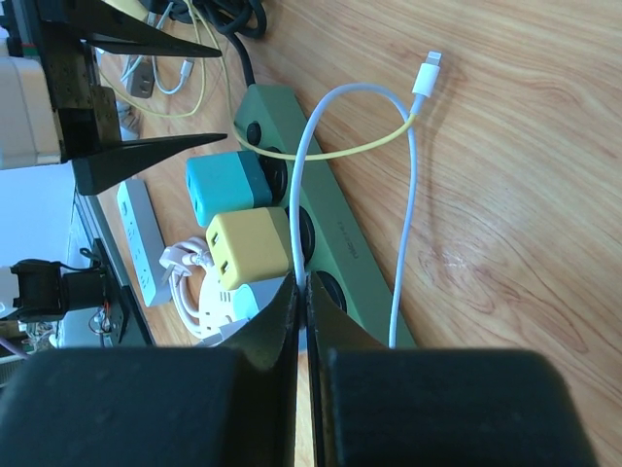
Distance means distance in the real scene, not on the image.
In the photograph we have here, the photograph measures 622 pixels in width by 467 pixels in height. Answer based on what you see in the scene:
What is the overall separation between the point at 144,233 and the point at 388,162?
0.344 metres

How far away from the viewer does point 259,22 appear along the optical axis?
278mm

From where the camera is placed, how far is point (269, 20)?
289 mm

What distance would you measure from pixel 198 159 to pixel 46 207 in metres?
0.764

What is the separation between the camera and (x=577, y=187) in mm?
148

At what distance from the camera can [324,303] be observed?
0.107 metres

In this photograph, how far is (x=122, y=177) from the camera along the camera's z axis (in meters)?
0.227

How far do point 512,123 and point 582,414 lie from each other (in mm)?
124

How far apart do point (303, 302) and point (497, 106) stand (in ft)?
0.419

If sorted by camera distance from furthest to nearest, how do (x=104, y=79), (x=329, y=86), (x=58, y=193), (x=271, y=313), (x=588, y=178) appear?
(x=58, y=193)
(x=104, y=79)
(x=329, y=86)
(x=588, y=178)
(x=271, y=313)

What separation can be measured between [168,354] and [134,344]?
0.598 meters

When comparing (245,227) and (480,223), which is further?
(245,227)

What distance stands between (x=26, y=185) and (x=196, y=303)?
0.601 m

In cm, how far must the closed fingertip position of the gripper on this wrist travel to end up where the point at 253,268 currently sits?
5.6

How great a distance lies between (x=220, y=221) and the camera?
0.205m

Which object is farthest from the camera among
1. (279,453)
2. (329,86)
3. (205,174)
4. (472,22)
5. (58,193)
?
(58,193)

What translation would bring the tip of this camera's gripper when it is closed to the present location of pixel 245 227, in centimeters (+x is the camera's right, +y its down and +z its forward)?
(-3.3, -2.3, 5.8)

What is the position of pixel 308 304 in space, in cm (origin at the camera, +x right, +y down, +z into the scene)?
(0.1, 2.1, 11.0)

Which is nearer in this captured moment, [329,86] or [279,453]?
[279,453]

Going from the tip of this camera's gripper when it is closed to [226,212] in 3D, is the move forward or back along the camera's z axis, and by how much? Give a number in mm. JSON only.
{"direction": "forward", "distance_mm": 60}

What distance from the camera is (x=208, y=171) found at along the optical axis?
22.6 cm

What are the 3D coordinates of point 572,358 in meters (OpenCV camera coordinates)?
(0.108, 0.052, 0.151)

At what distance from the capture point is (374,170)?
22.2cm

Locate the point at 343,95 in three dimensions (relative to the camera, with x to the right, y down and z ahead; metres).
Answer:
(0.023, -0.086, 0.237)

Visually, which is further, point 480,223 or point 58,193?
point 58,193

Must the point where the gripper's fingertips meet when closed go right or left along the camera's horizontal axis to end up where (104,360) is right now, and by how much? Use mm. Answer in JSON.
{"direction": "left", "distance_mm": 17}

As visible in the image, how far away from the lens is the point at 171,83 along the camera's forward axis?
43.0cm
